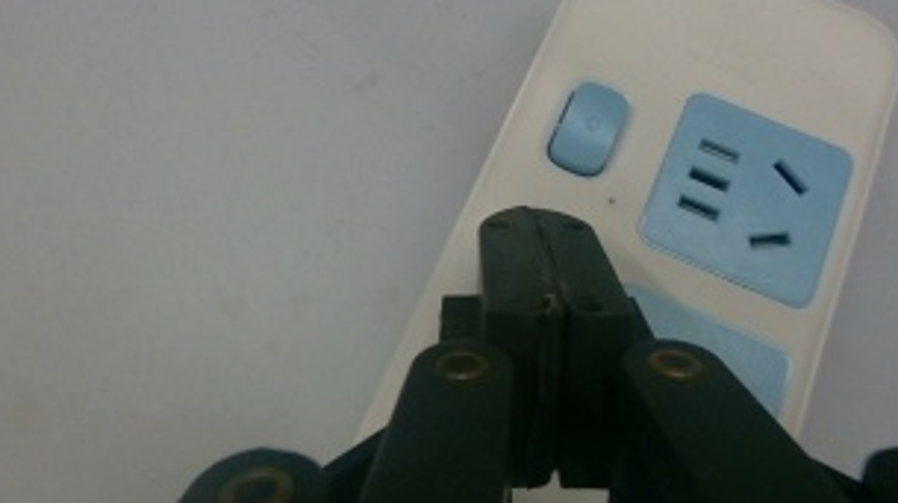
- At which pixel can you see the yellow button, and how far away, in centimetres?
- No yellow button in view, so I can't say.
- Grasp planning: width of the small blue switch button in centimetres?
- Approx. 1.2 cm
